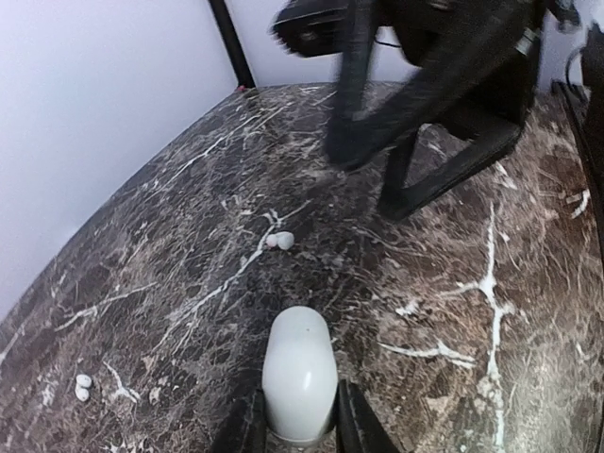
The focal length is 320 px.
For the spot at pixel (331, 169) and the spot at pixel (433, 390), which is farther from the camera?
Answer:
the spot at pixel (331, 169)
Which of the spot at pixel (117, 139) and the spot at pixel (316, 289) is the camera farther from?
Answer:
the spot at pixel (117, 139)
distance from camera to the spot at pixel (327, 214)?
Answer:
33.5 cm
Does the gap between the lens and the spot at pixel (285, 318) exceed 7 cm?
Answer:
yes
How far away does the spot at pixel (140, 319) sit from the point where this was shot?
Answer:
30.0 cm
How far from the spot at pixel (327, 214) is the spot at pixel (331, 169)?
Answer:
8.3 cm
